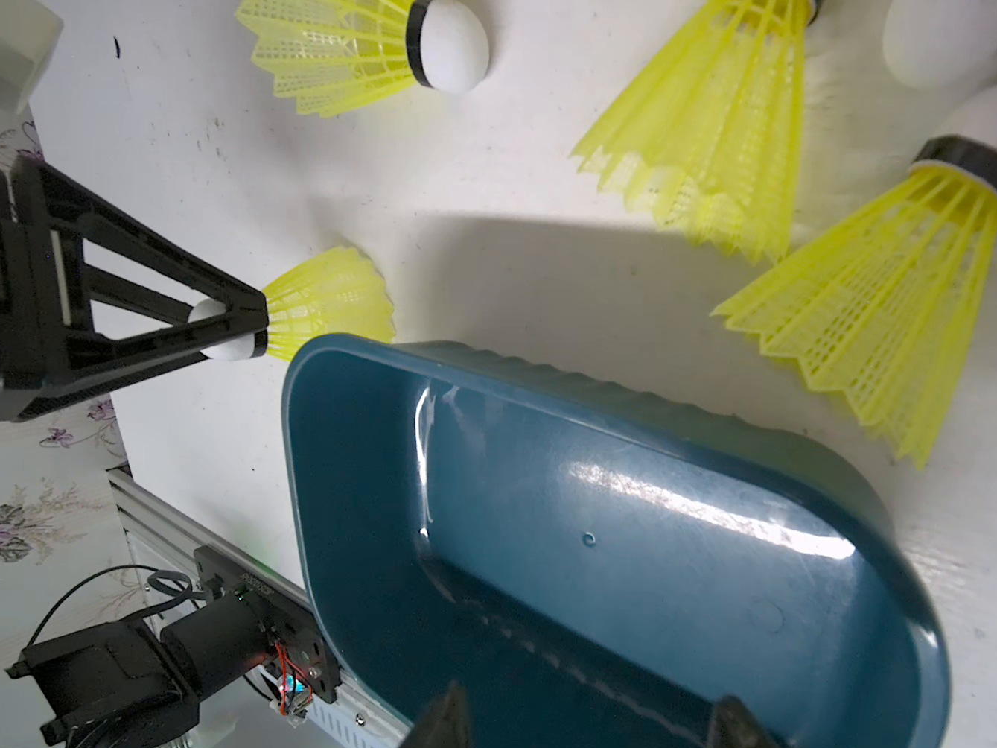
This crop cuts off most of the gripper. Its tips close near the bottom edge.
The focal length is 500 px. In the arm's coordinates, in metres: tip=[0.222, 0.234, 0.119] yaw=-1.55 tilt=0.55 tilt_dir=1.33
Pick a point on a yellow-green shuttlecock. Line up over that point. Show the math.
Yellow-green shuttlecock: at (345, 48)
Spot straight below the gripper: (729, 498)
Error right in the image ~ -0.141 m
Error up in the image ~ 0.144 m
Image right, in the arm's axes = (cos(yaw), sin(yaw)) = (cos(-1.55), sin(-1.55)) = (0.021, -1.000)
Image up, in the arm's axes = (-sin(yaw), cos(yaw)) = (1.000, 0.021)
Move = error right * image right + error up * image up = -0.141 * (0.021, -1.000) + 0.144 * (1.000, 0.021) = (0.141, 0.144) m
New position = tip + move = (0.222, 0.234) + (0.141, 0.144) = (0.363, 0.378) m
Distance to move = sqrt(0.141**2 + 0.144**2) = 0.202 m
Already lined up (within 0.02 m)? 0.202 >= 0.02, so no
